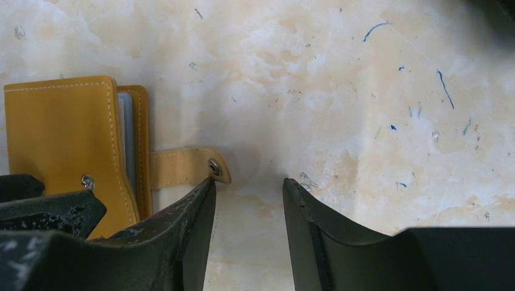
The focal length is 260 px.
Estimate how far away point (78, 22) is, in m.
0.153
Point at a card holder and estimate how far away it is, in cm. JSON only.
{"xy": [65, 140], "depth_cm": 13.7}
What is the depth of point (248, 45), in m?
0.154
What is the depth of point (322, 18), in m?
0.154
